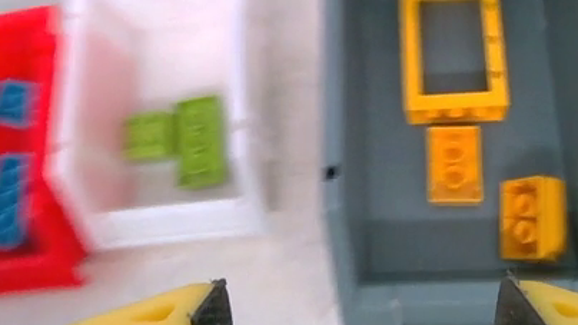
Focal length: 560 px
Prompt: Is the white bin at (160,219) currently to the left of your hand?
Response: Yes

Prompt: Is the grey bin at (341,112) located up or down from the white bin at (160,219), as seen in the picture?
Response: Up

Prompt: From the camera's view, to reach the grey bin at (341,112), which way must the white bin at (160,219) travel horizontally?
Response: Right

